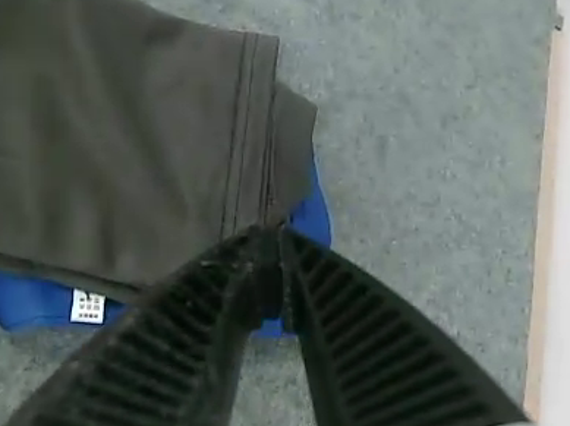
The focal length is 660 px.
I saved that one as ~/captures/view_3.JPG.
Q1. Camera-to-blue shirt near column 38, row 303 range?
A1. 293mm

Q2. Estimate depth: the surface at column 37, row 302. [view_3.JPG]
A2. 293mm

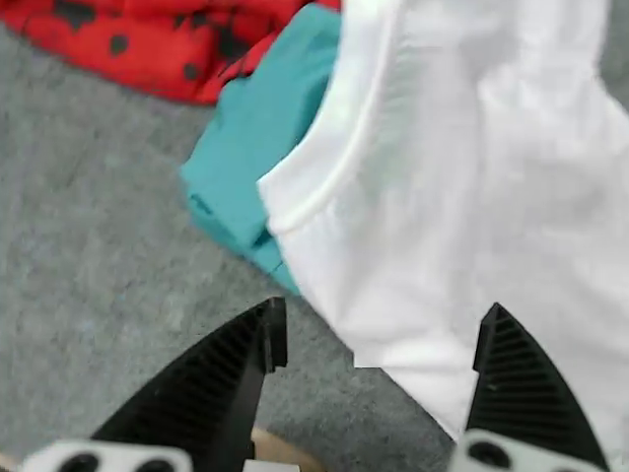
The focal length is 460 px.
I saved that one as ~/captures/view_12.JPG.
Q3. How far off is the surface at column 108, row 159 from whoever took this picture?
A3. 255mm

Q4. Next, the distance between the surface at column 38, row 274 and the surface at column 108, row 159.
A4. 76mm

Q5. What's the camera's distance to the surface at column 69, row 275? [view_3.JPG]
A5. 296mm

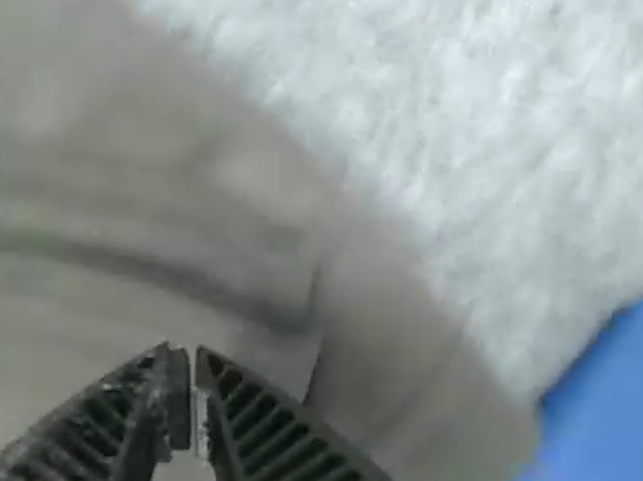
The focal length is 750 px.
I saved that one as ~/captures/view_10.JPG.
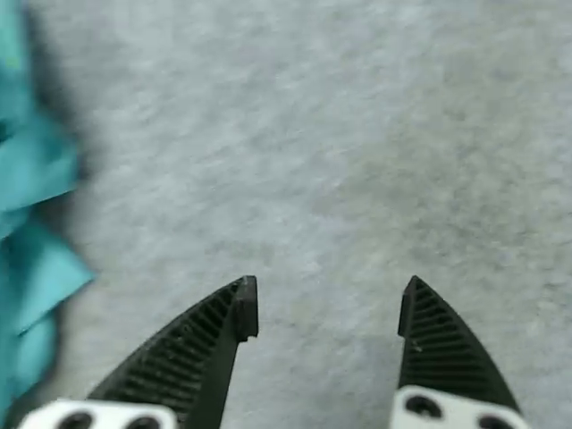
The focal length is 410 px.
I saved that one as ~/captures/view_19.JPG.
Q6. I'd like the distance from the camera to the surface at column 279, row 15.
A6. 210mm

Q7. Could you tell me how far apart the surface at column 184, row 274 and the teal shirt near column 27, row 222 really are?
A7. 80mm

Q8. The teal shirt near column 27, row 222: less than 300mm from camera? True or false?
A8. true

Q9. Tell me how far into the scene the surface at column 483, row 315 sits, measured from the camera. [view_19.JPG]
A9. 237mm

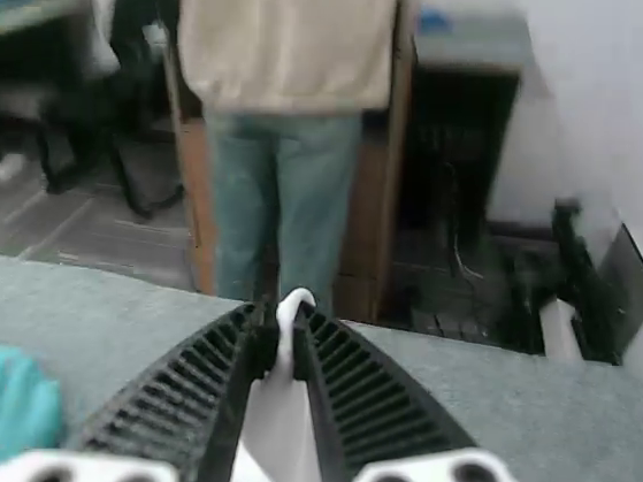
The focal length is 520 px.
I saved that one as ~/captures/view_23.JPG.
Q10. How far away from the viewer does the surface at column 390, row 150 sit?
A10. 1142mm

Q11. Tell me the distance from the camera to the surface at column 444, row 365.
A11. 522mm

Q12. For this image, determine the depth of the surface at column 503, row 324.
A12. 1522mm

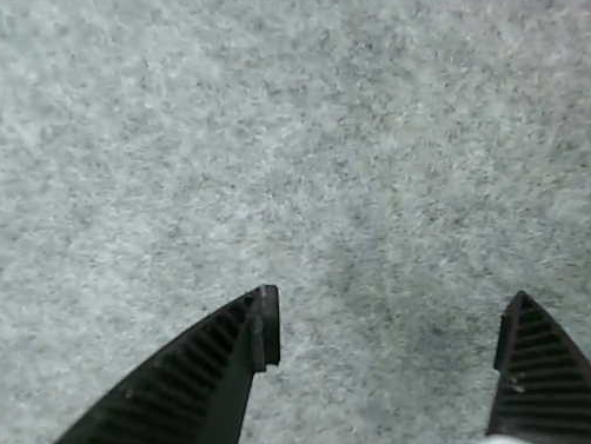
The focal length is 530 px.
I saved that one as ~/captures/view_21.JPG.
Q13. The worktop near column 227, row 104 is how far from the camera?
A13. 140mm

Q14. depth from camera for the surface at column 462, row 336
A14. 153mm

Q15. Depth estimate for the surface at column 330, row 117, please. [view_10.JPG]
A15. 149mm

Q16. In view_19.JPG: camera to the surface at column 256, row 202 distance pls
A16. 217mm

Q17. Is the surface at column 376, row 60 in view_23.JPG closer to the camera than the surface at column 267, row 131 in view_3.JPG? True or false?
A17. false

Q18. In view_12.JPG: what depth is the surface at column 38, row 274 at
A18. 258mm

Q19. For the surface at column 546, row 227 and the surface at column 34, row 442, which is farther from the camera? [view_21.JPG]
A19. the surface at column 34, row 442

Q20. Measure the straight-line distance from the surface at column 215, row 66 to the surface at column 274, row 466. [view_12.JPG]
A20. 223mm

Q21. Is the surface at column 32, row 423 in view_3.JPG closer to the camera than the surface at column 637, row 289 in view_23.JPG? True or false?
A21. true

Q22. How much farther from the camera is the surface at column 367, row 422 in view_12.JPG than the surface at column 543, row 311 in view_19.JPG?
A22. 41mm

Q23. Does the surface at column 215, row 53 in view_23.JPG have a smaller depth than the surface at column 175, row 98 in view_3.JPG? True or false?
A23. false

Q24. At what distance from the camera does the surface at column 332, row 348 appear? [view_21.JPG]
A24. 157mm

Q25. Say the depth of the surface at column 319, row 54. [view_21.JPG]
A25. 135mm

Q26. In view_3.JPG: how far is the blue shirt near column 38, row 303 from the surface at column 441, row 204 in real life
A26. 277mm

